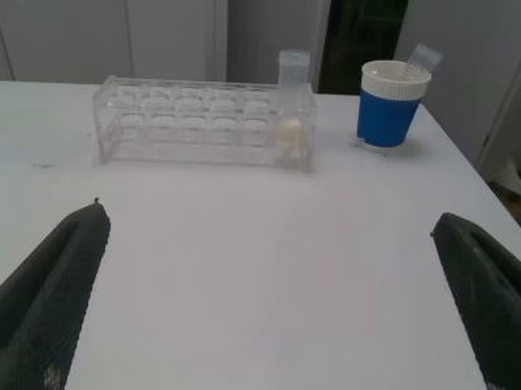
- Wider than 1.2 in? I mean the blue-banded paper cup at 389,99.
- yes
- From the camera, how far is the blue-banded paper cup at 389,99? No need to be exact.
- About 48 cm.
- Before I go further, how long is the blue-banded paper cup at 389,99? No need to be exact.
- Around 10 cm, longest side.
